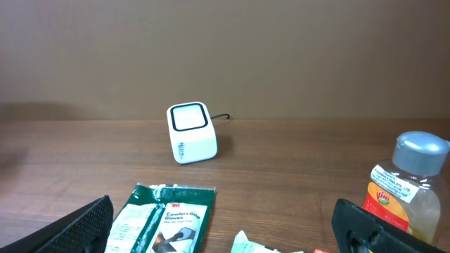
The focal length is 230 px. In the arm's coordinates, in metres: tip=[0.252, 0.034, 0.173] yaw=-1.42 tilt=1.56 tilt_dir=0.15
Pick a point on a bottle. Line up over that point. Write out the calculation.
Bottle: at (407, 186)
Spot straight below the gripper: below the picture
Gap right in the picture: about 0.160 m
Gap up in the picture: about 0.090 m
Picture right, in the arm's axes = (cos(yaw), sin(yaw)) = (cos(-1.42), sin(-1.42)) = (0.150, -0.989)
Picture up, in the arm's axes = (-sin(yaw), cos(yaw)) = (0.989, 0.150)
Move = gap right * picture right + gap up * picture up = 0.160 * (0.150, -0.989) + 0.090 * (0.989, 0.150) = (0.113, -0.145) m
New position = tip + move = (0.252, 0.034) + (0.113, -0.145) = (0.365, -0.111) m
Distance to move = sqrt(0.113^2 + (-0.145)^2) = 0.184 m
Lined up already (within 0.02 m)? 0.184 >= 0.02, so no
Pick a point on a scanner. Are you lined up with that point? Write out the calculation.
Scanner: at (191, 132)
Spot straight below the gripper: below the picture
Gap right in the picture: about -0.073 m
Gap up in the picture: about 0.330 m
Picture right, in the arm's axes = (cos(yaw), sin(yaw)) = (cos(-1.42), sin(-1.42)) = (0.150, -0.989)
Picture up, in the arm's axes = (-sin(yaw), cos(yaw)) = (0.989, 0.150)
Move = gap right * picture right + gap up * picture up = -0.073 * (0.150, -0.989) + 0.330 * (0.989, 0.150) = (0.315, 0.122) m
New position = tip + move = (0.252, 0.034) + (0.315, 0.122) = (0.567, 0.156) m
Distance to move = sqrt(0.315^2 + 0.122^2) = 0.338 m
Lined up (within 0.02 m)? 0.338 >= 0.02, so no
